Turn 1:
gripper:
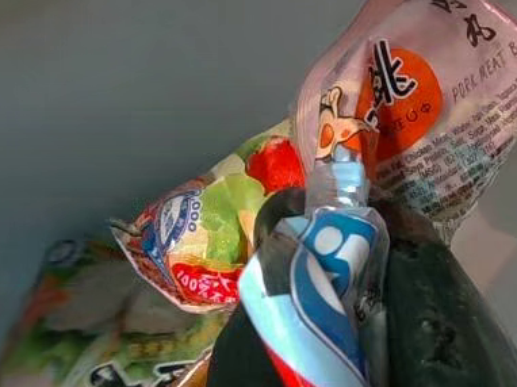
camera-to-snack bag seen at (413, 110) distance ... 10.0cm
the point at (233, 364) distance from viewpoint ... 6.3cm
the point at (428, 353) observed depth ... 6.0cm
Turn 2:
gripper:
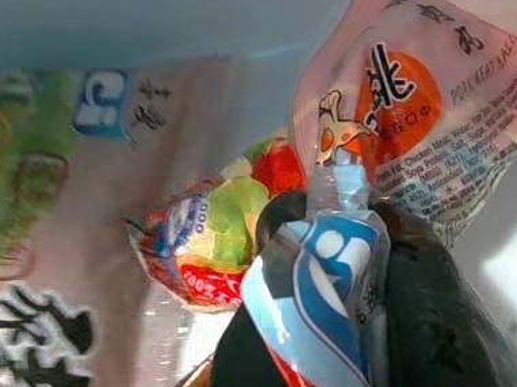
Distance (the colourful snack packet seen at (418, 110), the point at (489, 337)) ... 5.0cm
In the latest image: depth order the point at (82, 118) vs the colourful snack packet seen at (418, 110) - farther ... The point at (82, 118)
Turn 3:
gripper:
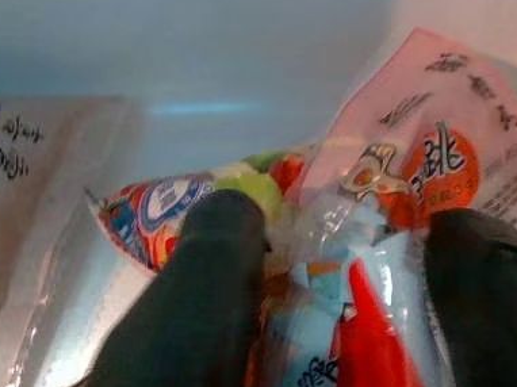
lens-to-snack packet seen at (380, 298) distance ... 7.9cm
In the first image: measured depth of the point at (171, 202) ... 12.9cm
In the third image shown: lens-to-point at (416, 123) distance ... 10.9cm
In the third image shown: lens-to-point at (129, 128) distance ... 16.2cm
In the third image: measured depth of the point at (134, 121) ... 16.3cm
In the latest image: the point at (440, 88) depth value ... 11.3cm
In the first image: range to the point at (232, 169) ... 12.3cm
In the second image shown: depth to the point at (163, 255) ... 12.2cm
